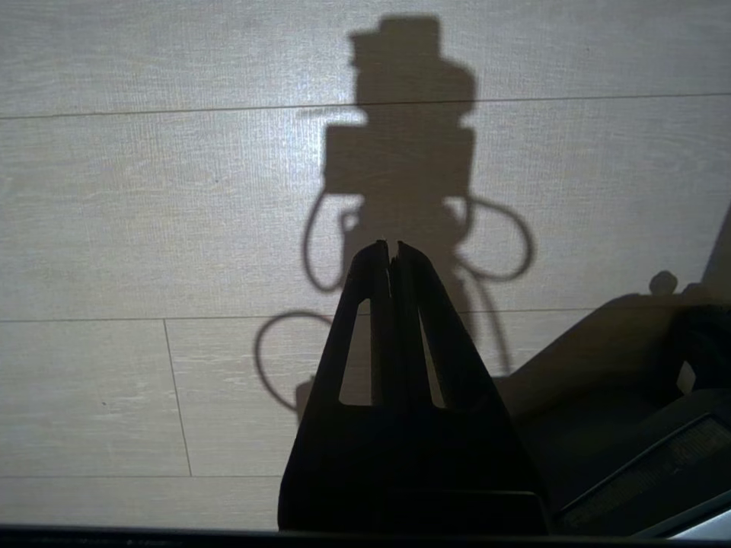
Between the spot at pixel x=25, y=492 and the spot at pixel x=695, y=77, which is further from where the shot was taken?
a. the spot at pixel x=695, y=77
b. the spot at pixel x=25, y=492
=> b.
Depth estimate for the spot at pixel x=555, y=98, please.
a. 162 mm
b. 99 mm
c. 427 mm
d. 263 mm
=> c.
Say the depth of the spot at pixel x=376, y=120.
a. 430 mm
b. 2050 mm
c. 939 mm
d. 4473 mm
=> a.
